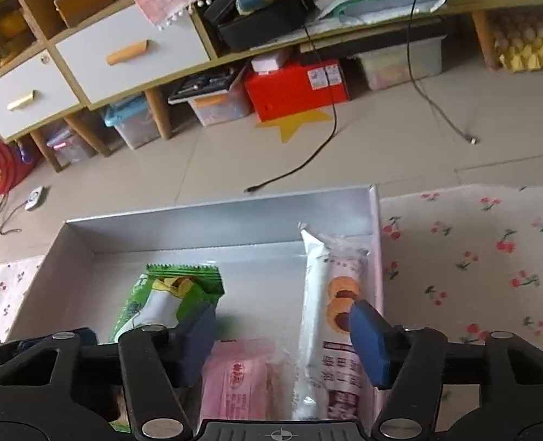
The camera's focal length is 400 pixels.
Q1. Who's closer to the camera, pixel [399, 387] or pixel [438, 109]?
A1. pixel [399, 387]

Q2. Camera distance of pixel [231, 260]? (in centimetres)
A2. 28.4

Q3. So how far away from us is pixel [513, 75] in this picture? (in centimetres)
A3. 79.8

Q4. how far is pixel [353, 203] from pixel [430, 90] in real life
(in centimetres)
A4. 74.7

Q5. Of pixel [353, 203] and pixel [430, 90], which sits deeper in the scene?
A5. pixel [430, 90]

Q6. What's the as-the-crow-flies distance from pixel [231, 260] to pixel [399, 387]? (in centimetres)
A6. 22.2

